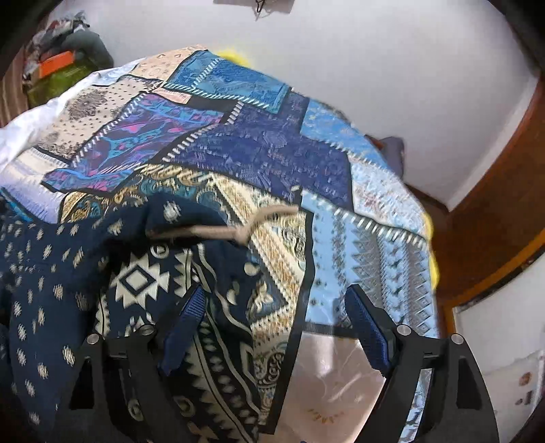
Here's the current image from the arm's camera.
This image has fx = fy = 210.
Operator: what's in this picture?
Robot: a dark navy garment with a small white print and a tan cord lies on a patchwork quilt, with black gripper fingers in front.
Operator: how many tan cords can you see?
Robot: just one
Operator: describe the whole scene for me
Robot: a dark garment with small white motifs and a tan cord is bunched up on a patchwork quilt in blues, purples and creams. black gripper fingers reach in from the bottom edge. behind it there's a pale wall, with some blurry brown, wood-looking parts on the right.
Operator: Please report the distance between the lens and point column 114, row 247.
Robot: 10 centimetres.
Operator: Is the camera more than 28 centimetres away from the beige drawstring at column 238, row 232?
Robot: Nope.
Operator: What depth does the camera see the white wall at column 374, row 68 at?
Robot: 81 centimetres.
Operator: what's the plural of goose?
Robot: geese
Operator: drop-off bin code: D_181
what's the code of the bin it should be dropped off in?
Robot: the drop-off bin code is D_181.
